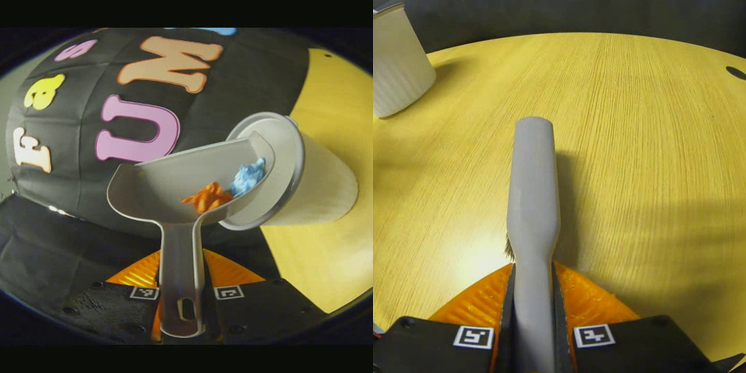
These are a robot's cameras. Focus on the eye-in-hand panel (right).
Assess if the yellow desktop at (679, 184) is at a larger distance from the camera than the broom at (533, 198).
yes
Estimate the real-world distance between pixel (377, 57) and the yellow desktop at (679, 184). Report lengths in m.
approx. 0.392 m
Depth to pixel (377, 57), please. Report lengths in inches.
approx. 7.4 in
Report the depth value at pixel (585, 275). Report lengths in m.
approx. 0.145 m
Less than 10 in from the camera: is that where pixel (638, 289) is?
yes
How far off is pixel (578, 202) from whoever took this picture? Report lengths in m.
approx. 0.173 m
